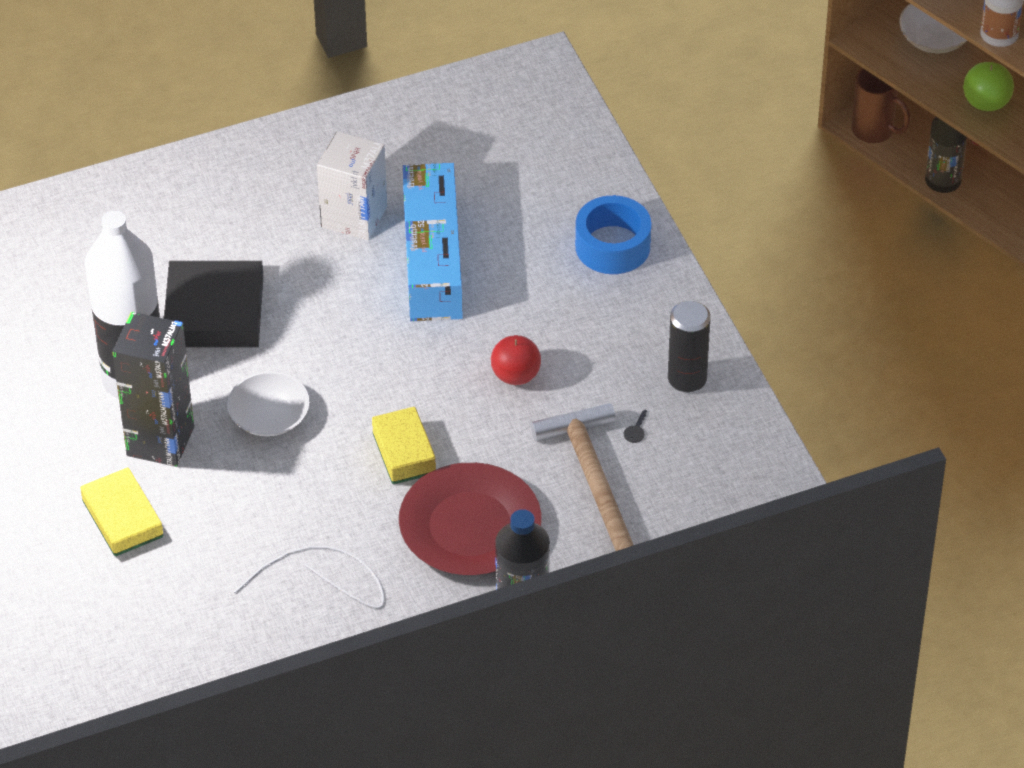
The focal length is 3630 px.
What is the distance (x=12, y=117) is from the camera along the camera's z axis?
20.037ft

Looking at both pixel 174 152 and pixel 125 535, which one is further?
pixel 174 152

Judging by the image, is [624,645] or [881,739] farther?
[881,739]

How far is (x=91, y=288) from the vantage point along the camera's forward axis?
185.79 inches

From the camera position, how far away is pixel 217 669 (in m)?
4.58

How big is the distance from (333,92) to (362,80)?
0.06m

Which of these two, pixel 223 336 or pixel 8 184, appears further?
pixel 8 184

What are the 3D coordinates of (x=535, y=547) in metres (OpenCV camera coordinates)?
(0.029, 0.205, 4.547)

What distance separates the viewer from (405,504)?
4727 millimetres

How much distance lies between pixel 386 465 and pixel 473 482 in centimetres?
11.8

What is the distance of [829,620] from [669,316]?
0.62 meters

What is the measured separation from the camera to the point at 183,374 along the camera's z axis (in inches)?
186.04

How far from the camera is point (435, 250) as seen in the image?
4.94m

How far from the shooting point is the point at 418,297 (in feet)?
16.12

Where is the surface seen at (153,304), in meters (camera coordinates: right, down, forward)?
(-0.469, -0.104, 4.753)

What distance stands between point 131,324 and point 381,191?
520mm

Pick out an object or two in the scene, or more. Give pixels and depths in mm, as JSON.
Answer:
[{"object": "box", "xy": [432, 242], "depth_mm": 4950}, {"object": "bottle", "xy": [521, 550], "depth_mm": 4543}]

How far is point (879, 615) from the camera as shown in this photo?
454.3 cm
